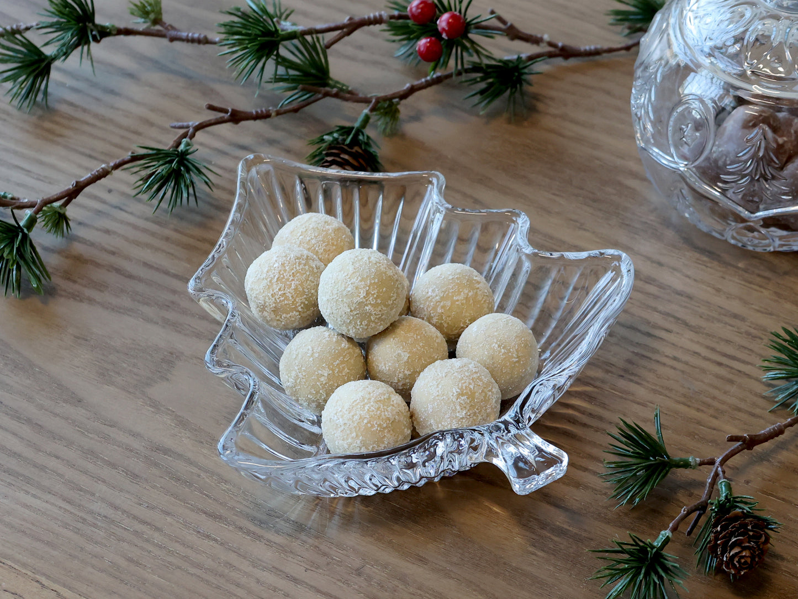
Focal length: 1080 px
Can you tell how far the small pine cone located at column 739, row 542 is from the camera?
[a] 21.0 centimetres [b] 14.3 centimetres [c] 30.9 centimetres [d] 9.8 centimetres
c
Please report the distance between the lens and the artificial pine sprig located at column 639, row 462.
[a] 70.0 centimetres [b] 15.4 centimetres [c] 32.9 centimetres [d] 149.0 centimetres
c
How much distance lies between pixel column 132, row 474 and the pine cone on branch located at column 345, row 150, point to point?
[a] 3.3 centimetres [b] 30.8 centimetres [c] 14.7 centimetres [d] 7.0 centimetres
c
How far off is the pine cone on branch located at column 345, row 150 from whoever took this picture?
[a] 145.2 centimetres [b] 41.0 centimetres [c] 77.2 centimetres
b
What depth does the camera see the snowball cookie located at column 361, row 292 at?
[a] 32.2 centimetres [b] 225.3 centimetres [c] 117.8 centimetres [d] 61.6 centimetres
a
